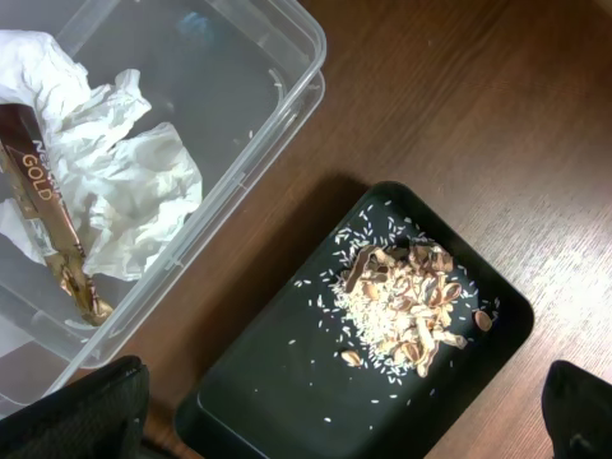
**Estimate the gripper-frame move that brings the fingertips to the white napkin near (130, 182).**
In the gripper frame, the offset from the fingertips to the white napkin near (130, 182) is 6.6 in to the left, 1.2 in down and 9.3 in forward.

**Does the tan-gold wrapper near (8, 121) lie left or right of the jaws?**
Left, judging by the image.

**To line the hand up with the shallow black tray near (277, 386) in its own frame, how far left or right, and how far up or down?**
You'd move 2.4 in to the left and 8.3 in down.

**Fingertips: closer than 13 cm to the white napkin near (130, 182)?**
no

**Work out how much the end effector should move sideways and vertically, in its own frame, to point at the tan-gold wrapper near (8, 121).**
To line the gripper up with the tan-gold wrapper near (8, 121) in its own frame, it should move 8.9 in to the left and 0.9 in up.

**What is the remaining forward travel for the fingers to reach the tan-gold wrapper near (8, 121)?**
8.2 in.

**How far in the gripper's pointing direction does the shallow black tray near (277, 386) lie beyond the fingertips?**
8.1 in ahead.

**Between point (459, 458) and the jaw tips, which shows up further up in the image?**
The jaw tips are further up in the image.

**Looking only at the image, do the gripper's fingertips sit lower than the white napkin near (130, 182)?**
Yes.

